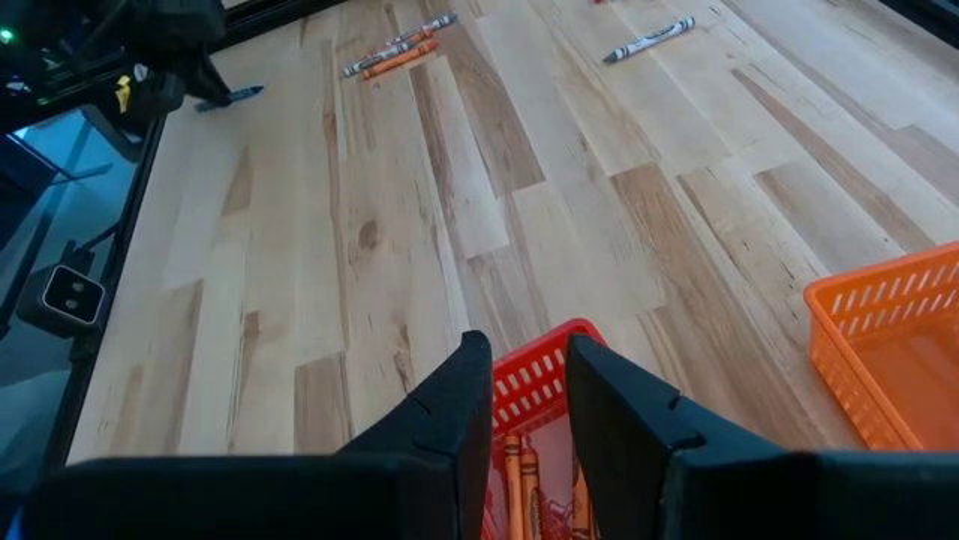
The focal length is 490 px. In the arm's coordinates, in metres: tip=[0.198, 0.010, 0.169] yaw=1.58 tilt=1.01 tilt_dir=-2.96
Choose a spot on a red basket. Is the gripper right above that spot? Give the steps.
Red basket: pixel (531, 411)
Where the gripper would land: (601, 503)
Offset right in the picture ≈ -0.033 m
Offset up in the picture ≈ 0.047 m
Picture right, in the arm's axes = (cos(yaw), sin(yaw)) = (cos(1.58), sin(1.58)) = (-0.009, 1.000)
Picture up, in the arm's axes = (-sin(yaw), cos(yaw)) = (-1.000, -0.009)
Move = offset right × picture right + offset up × picture up = -0.033 × (-0.009, 1.000) + 0.047 × (-1.000, -0.009) = (-0.047, -0.033) m
New position = tip + move = (0.198, 0.010) + (-0.047, -0.033) = (0.151, -0.023) m
Length of the move = √((-0.047)² + (-0.033)²) = 0.057 m
Lined up (within 0.02 m)? 0.057 ≥ 0.02, so no
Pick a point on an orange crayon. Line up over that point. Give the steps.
Orange crayon: pixel (514, 485)
Where the gripper would land: (601, 503)
Offset right in the picture ≈ -0.045 m
Offset up in the picture ≈ 0.009 m
Picture right, in the arm's axes = (cos(yaw), sin(yaw)) = (cos(1.58), sin(1.58)) = (-0.009, 1.000)
Picture up, in the arm's axes = (-sin(yaw), cos(yaw)) = (-1.000, -0.009)
Move = offset right × picture right + offset up × picture up = -0.045 × (-0.009, 1.000) + 0.009 × (-1.000, -0.009) = (-0.009, -0.045) m
New position = tip + move = (0.198, 0.010) + (-0.009, -0.045) = (0.189, -0.035) m
Length of the move = √((-0.009)² + (-0.045)²) = 0.046 m
Lined up to begin with (within 0.02 m)? 0.046 ≥ 0.02, so no
